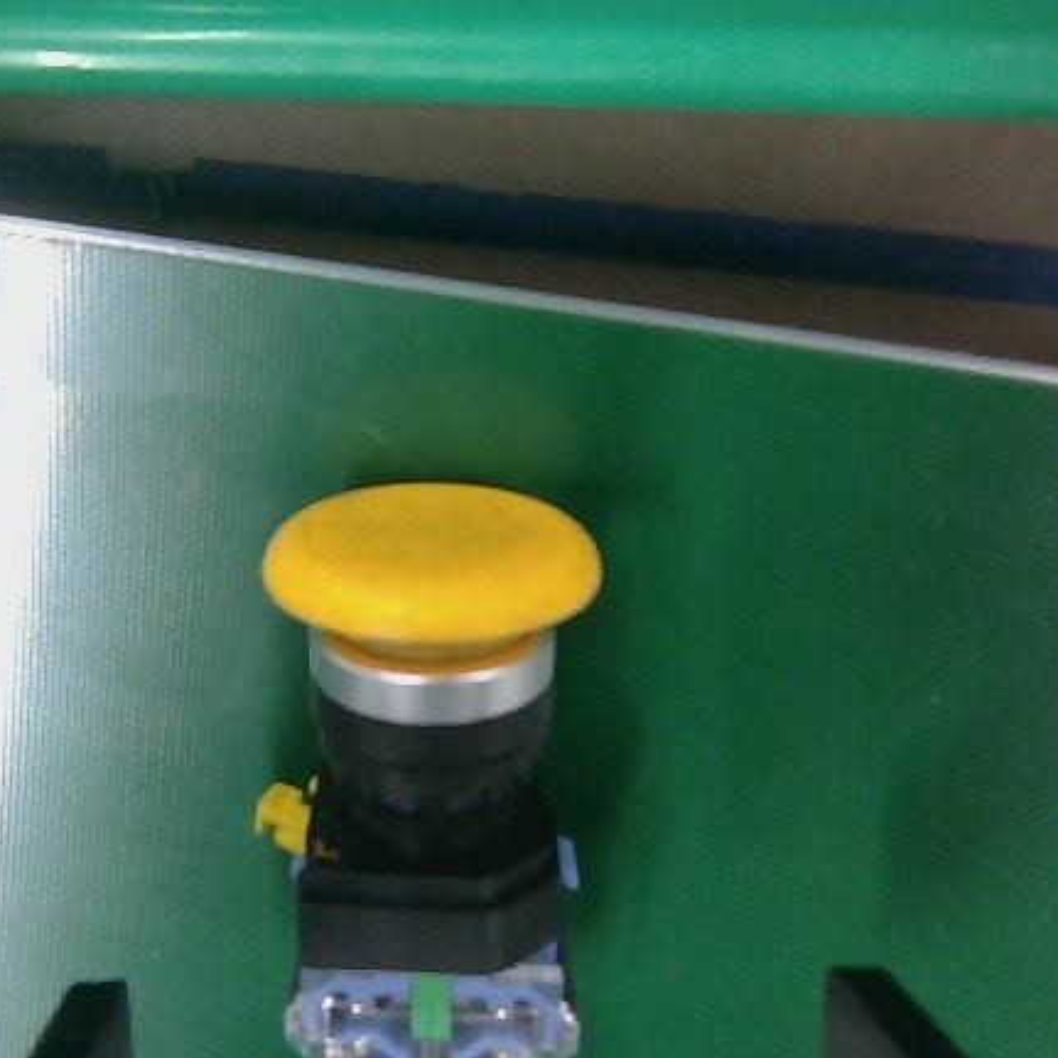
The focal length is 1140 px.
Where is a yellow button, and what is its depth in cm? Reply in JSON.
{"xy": [425, 570], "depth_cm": 13.5}
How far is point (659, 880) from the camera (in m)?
0.165
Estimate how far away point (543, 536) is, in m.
0.141
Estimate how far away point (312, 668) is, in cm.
14.7
